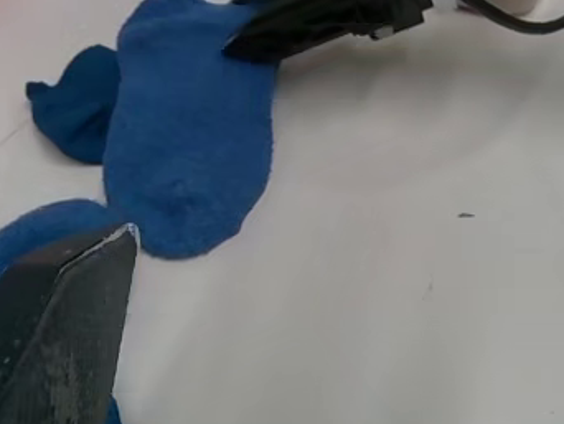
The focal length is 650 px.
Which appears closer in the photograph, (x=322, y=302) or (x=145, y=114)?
(x=322, y=302)

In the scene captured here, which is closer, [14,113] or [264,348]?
[264,348]

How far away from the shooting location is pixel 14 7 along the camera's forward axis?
444 mm

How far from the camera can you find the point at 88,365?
0.081 metres

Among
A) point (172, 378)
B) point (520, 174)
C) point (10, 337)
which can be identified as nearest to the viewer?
point (10, 337)

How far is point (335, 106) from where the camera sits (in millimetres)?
350

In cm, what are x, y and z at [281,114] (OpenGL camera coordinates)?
(0.0, 5.2, -34.5)

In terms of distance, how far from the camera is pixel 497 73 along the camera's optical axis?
0.370 metres

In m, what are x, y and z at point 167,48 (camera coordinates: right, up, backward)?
(-0.061, 0.087, -0.343)

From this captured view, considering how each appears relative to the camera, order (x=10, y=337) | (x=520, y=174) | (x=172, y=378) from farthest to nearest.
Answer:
1. (x=520, y=174)
2. (x=172, y=378)
3. (x=10, y=337)

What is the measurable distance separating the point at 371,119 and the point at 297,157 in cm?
5.0

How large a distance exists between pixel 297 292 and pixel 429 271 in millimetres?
56

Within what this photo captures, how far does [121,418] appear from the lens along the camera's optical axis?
0.753 feet

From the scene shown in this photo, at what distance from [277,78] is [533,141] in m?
0.143

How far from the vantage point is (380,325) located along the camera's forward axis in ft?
0.826

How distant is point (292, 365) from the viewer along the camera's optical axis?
24.1 cm

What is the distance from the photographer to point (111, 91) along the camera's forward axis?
0.354 meters

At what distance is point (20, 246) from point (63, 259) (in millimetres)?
199

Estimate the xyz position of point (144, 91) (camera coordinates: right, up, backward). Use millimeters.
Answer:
(-71, 62, -334)

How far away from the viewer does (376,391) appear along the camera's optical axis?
0.232 m

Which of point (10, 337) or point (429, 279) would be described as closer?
point (10, 337)

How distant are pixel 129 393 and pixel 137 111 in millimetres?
144

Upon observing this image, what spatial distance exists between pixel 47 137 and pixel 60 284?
0.278 metres
